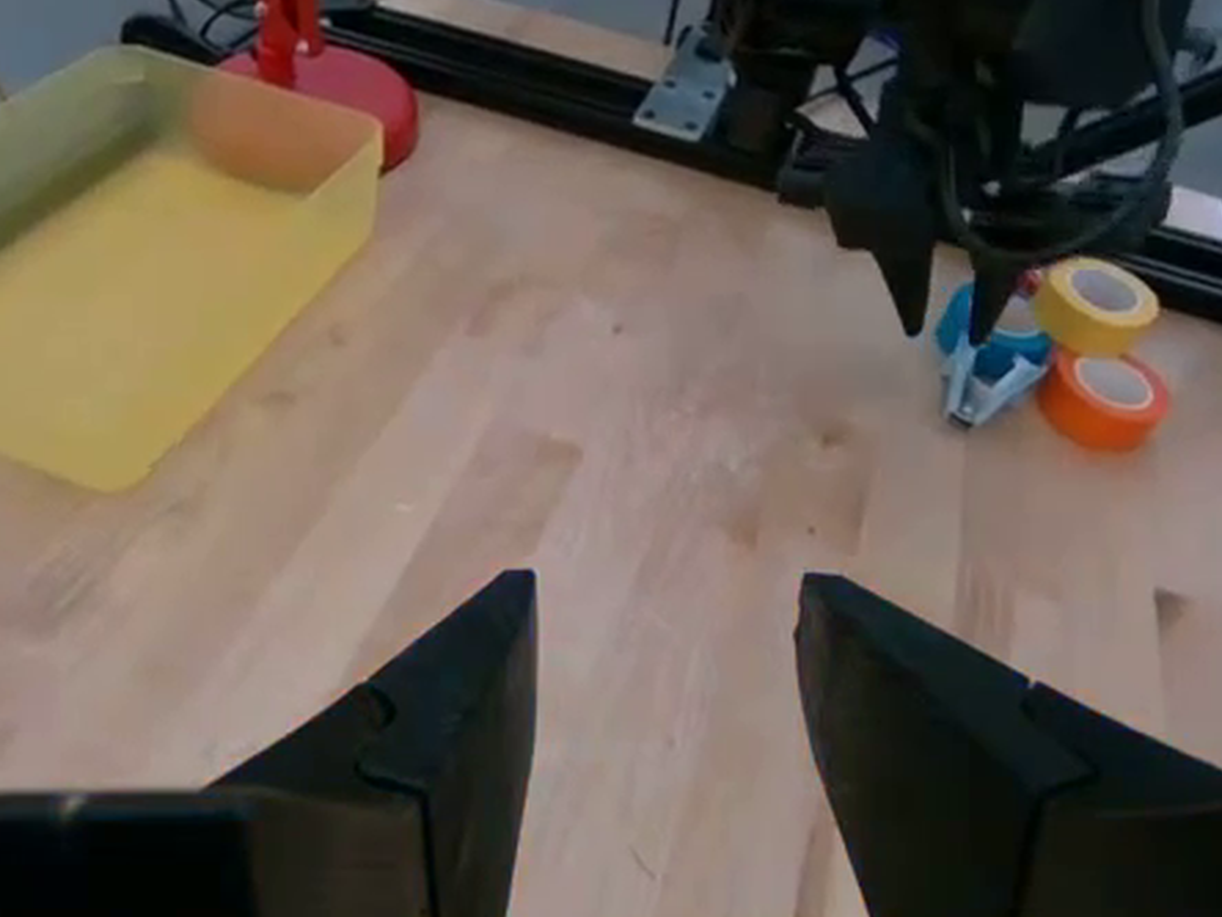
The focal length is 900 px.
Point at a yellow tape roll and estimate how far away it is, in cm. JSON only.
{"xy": [1096, 307], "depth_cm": 51.7}
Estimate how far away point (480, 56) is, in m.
0.679
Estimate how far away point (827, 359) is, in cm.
51.1
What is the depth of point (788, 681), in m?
0.370
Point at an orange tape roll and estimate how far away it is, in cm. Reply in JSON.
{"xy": [1102, 395], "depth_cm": 48.3}
